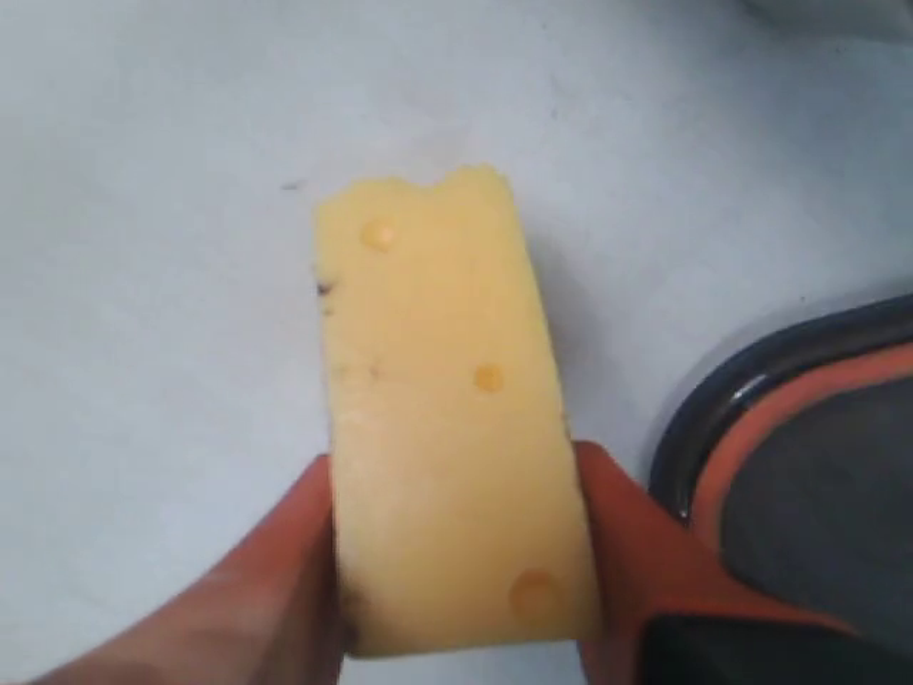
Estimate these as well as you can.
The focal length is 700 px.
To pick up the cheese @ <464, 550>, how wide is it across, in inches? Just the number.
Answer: 1.2
